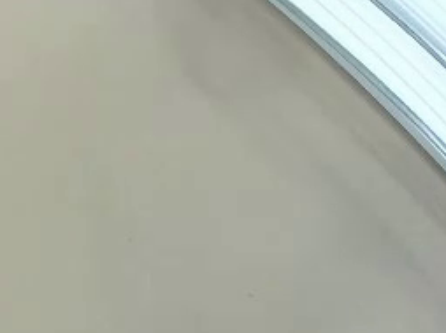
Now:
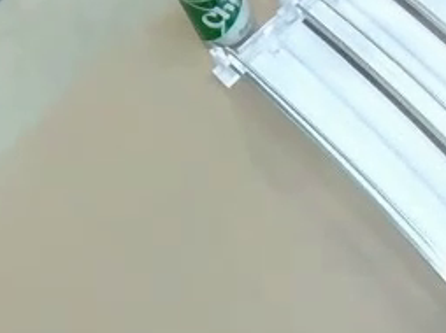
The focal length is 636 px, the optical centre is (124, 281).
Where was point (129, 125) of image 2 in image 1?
out of view
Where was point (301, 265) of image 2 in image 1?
[260, 239]
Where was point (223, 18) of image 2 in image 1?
out of view
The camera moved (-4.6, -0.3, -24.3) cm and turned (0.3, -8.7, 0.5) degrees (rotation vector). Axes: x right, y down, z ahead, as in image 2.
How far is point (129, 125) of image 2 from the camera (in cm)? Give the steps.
Same point in image 1: out of view, so can't triangulate
Depth: about 55.0 cm
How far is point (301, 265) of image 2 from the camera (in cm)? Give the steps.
Same point in image 1: (260, 239)
Lens distortion: too large to triangulate
Depth: about 48.0 cm
